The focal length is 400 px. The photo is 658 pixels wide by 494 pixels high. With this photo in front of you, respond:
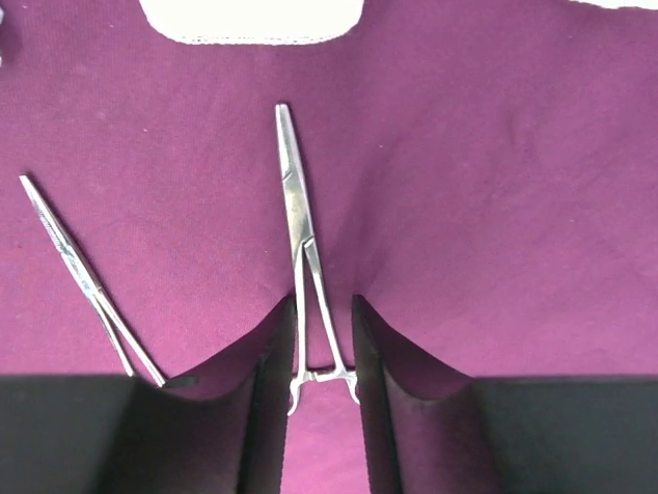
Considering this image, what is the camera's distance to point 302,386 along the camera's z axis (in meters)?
0.175

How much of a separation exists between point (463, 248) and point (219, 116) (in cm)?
9.0

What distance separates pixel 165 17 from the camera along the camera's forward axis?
9.0 centimetres

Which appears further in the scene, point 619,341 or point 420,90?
point 619,341

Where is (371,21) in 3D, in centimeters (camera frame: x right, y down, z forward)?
(1.0, -5.5, 9.7)

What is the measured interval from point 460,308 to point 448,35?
9.8 cm

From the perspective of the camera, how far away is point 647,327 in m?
0.173

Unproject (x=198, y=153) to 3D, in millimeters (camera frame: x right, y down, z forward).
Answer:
(-36, -26, 112)

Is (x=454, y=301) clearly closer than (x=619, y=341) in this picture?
Yes

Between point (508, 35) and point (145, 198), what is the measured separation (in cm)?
10.9

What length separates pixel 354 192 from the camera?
0.405ft

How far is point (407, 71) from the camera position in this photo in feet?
0.342

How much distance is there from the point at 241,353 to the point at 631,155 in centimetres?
13.0

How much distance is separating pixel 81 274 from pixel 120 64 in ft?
0.231

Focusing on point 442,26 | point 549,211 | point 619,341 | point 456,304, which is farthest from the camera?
point 619,341

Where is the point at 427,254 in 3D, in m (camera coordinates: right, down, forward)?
(0.034, 0.003, 0.140)

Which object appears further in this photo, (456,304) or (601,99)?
(456,304)

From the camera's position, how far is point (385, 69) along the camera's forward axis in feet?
0.339

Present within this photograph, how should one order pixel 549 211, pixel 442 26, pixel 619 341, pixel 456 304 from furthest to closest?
1. pixel 619 341
2. pixel 456 304
3. pixel 549 211
4. pixel 442 26

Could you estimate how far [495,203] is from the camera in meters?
0.130

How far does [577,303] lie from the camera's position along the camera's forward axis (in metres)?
0.161

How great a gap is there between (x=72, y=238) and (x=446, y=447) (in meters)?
0.126

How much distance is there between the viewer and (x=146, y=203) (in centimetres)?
11.9
